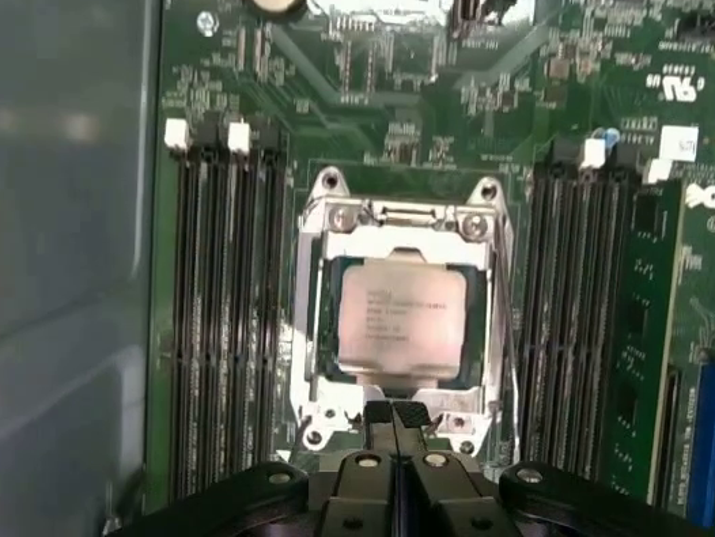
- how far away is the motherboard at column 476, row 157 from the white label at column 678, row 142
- About 7.4cm, straight-line.
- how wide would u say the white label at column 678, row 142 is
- About 1.3cm across.
